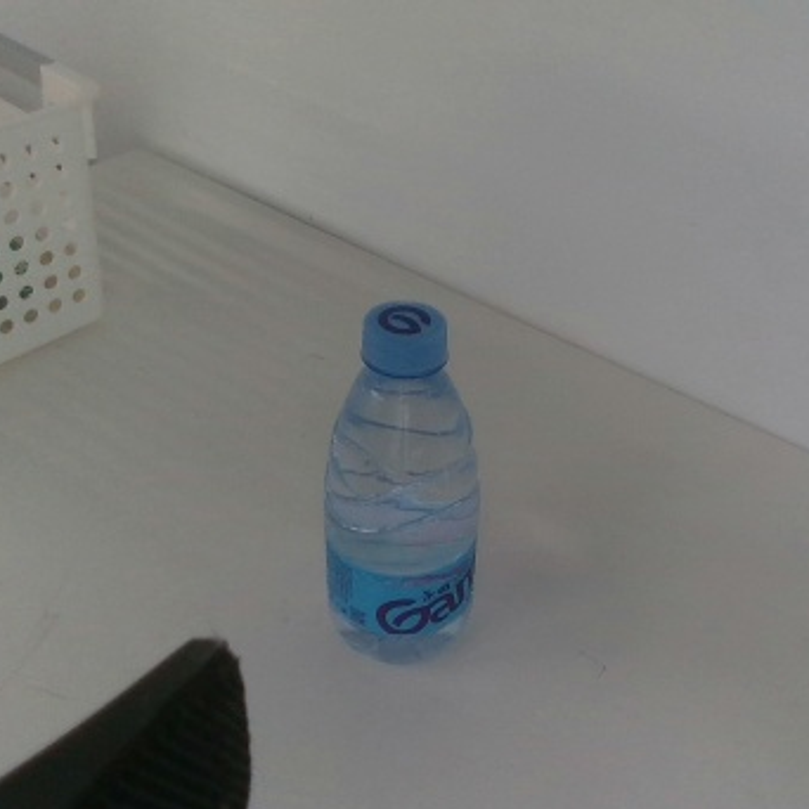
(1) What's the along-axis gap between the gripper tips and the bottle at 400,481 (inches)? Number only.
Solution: 11.0
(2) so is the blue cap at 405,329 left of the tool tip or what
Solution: yep
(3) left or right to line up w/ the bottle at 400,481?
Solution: left
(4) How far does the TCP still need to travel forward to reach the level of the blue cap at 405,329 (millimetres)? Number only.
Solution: 282
